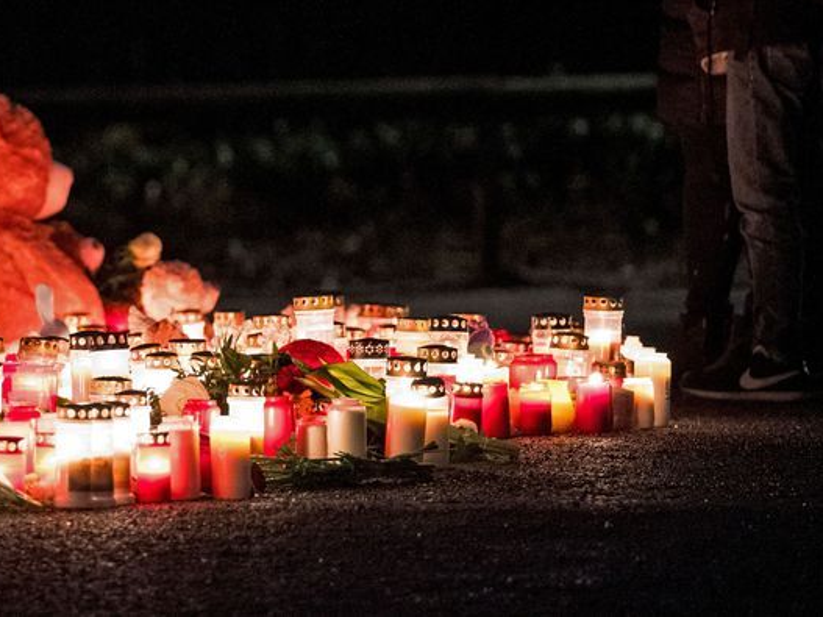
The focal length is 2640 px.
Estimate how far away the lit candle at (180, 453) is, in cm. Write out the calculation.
Endpoints: (177, 415), (190, 500)
True size ≈ 22.4 cm
Size in pixels = √((190 - 177)² + (500 - 415)²) = 86 px
Distance = focal length · true size / size in pixels = 2640 · 22.4 / 86 = 687.6 cm
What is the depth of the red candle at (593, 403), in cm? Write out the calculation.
Endpoints: (594, 372), (592, 435)
True size ≈ 19.4 cm
Size in pixels = √((594 - 592)² + (435 - 372)²) = 63 px
Distance = focal length · true size / size in pixels = 2640 · 19.4 / 63 = 813.0 cm
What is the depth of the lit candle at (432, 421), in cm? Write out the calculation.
Endpoints: (431, 377), (439, 466)
True size ≈ 25.3 cm
Size in pixels = √((439 - 431)² + (466 - 377)²) = 89 px
Distance = focal length · true size / size in pixels = 2640 · 25.3 / 89 = 750.5 cm
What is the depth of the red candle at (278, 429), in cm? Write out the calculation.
Endpoints: (278, 395), (275, 456)
True size ≈ 17.3 cm
Size in pixels = √((278 - 275)² + (456 - 395)²) = 61 px
Distance = focal length · true size / size in pixels = 2640 · 17.3 / 61 = 748.7 cm
